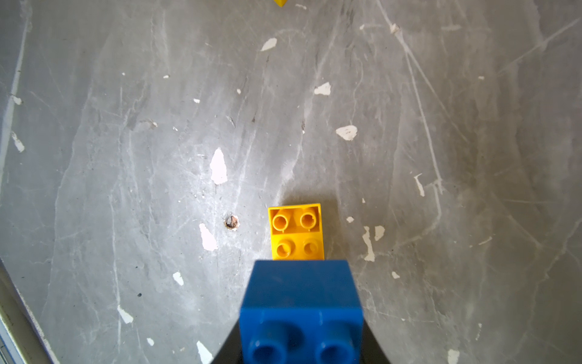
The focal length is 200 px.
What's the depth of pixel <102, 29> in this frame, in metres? 0.140
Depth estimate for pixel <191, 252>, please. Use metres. 0.151
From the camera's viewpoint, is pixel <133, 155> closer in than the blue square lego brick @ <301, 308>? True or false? false
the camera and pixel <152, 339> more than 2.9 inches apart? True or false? true
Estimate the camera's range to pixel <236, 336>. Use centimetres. 6.7
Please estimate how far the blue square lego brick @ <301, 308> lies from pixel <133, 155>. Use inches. 6.2
